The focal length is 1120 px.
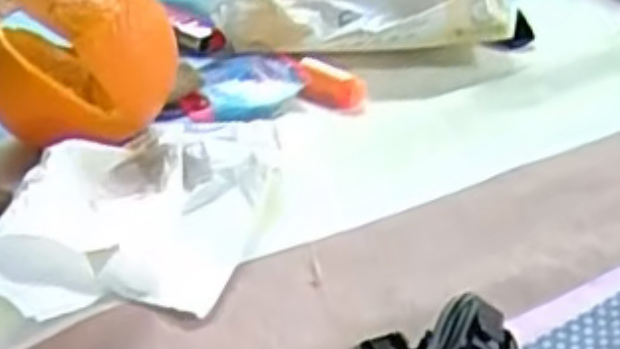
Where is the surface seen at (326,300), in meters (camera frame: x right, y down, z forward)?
(0.006, 0.044, 0.393)

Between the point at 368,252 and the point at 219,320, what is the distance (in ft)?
0.236

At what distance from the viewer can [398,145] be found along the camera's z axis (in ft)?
1.592

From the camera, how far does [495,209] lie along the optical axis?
44.8cm

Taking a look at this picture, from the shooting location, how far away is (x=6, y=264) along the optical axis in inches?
14.07

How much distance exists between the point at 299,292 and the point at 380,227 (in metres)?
0.056

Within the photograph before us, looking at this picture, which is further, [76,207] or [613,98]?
[613,98]

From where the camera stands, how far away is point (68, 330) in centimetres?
36.2

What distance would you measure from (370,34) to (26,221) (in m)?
0.240

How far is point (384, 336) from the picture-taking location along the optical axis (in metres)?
0.372

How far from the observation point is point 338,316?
15.17 inches

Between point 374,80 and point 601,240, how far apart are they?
0.155 metres

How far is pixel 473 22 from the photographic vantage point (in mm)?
559

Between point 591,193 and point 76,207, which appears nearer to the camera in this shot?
point 76,207

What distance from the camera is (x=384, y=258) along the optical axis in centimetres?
41.7

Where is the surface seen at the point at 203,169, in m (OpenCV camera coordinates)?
(-0.041, -0.002, 0.436)

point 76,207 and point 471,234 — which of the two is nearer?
point 76,207

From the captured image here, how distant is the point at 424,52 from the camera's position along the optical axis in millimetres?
564

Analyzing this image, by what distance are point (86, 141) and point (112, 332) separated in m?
0.093

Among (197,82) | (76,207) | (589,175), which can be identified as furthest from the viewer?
(197,82)

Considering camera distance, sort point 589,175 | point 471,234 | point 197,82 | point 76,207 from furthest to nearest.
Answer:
point 197,82 > point 589,175 > point 471,234 > point 76,207

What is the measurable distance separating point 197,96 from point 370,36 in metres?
0.093

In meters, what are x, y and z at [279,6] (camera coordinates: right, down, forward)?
(-0.015, -0.083, 0.556)
